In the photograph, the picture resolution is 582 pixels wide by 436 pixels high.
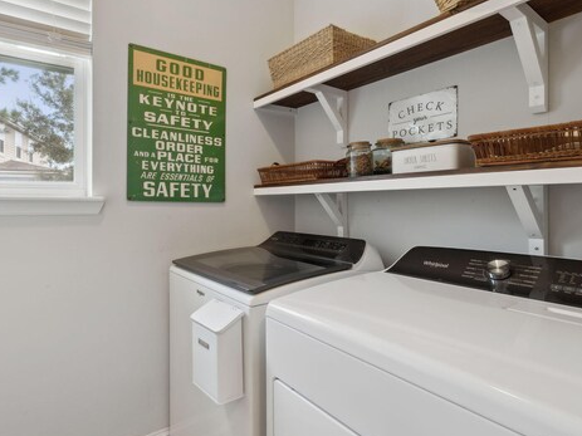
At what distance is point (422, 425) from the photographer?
2.03ft

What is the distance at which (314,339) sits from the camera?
82cm

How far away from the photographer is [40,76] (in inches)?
51.1

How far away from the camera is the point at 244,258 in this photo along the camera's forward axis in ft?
4.87

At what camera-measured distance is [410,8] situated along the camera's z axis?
153cm

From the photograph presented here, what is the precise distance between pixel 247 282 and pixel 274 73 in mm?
1189

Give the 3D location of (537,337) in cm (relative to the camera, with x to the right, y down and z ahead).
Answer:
(46, 23, 70)

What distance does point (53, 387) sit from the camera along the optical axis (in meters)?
1.26

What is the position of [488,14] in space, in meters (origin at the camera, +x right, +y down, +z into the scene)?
(0.55, -0.58, 1.03)

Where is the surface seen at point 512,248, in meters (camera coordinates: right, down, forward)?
(0.75, 0.11, 1.27)

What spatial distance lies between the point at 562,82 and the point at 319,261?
3.22 feet

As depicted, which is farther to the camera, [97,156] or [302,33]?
[302,33]

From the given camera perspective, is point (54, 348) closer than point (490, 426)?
No

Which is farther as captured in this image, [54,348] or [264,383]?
[54,348]

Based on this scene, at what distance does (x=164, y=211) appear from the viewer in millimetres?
1552

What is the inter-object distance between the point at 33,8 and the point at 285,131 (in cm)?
134

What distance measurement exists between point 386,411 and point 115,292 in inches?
48.2

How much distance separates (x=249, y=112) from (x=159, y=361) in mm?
1386

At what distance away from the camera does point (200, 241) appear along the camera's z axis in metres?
1.67

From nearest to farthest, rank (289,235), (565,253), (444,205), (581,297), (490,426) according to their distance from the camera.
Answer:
(490,426), (581,297), (565,253), (444,205), (289,235)

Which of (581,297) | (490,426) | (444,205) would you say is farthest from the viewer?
(444,205)

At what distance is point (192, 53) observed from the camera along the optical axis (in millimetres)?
1639

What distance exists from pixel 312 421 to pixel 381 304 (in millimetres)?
335
